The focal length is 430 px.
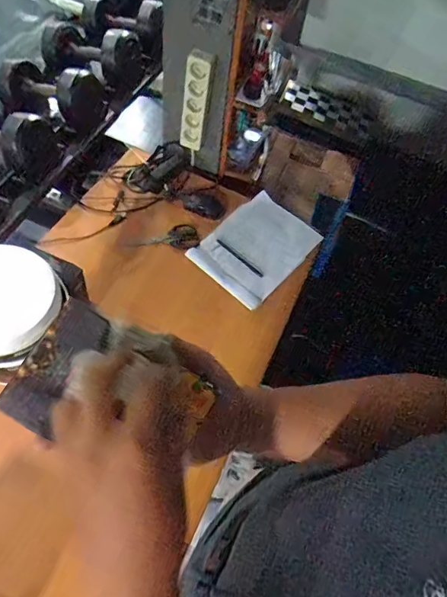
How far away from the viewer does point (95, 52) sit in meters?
1.37

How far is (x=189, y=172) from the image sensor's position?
126.8 cm

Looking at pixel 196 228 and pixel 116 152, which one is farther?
pixel 116 152

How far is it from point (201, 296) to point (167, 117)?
54.1 cm

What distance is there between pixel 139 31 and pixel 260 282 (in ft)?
3.58

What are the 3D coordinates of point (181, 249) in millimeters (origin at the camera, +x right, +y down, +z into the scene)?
(-105, -123, 1080)

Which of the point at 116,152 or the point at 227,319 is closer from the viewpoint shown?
the point at 227,319

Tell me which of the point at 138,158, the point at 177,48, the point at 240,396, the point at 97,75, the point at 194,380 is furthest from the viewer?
the point at 97,75

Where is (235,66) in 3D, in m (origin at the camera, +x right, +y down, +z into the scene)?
(0.031, -0.598, 1.091)

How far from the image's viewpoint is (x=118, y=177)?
121.2cm

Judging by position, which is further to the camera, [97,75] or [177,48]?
[97,75]

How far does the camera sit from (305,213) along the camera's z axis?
1.92 meters

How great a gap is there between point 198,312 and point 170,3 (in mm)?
736

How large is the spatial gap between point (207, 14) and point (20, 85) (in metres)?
0.61

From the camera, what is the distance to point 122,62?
1.42m

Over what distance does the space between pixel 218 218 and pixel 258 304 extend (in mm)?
303

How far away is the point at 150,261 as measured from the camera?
1.08 metres

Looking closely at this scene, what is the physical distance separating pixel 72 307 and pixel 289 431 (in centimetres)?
23.6

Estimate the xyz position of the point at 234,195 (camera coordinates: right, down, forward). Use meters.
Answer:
(0.033, -0.298, 1.237)

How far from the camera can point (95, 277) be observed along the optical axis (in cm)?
109.8

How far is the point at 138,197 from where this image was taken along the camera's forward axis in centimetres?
117.8

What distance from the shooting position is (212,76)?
42.67 inches

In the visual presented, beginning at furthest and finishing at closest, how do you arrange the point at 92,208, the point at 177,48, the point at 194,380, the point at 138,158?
the point at 138,158
the point at 92,208
the point at 177,48
the point at 194,380
